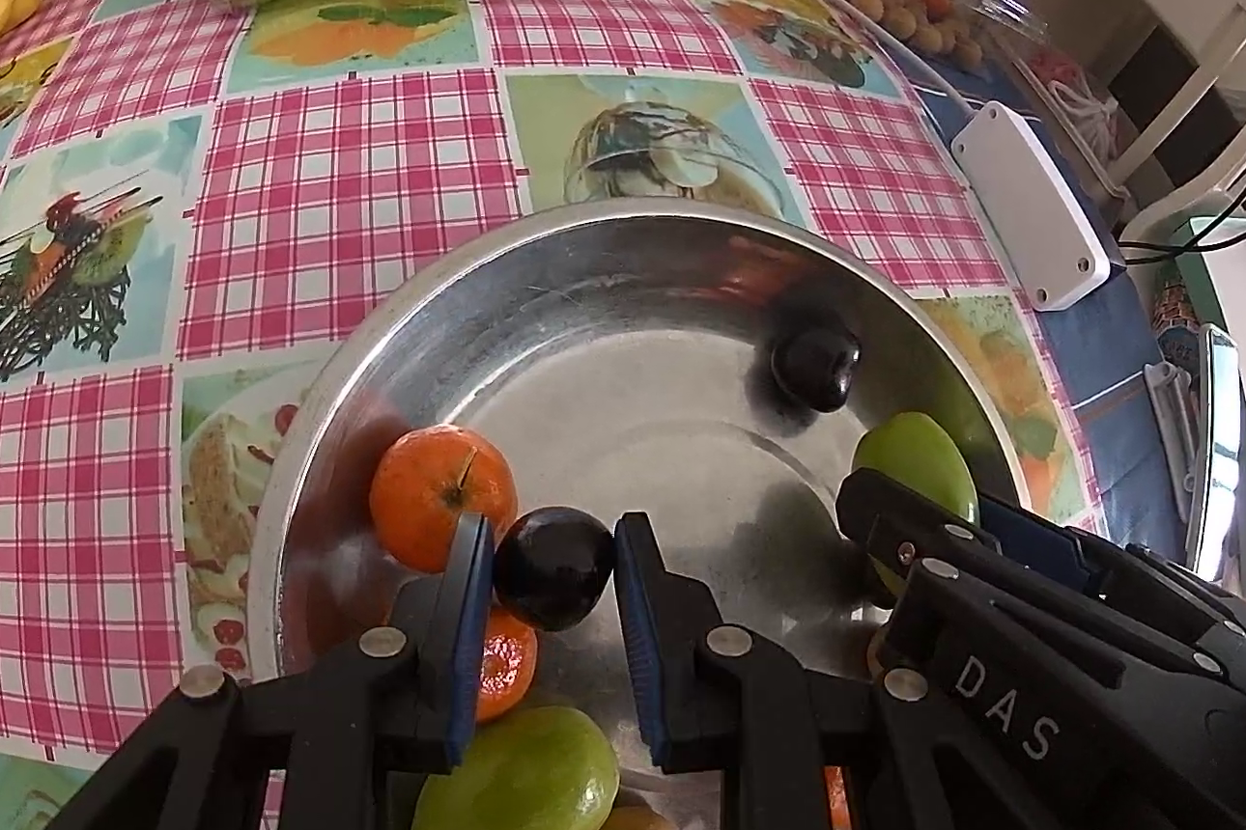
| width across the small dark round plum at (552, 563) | 23 mm. |
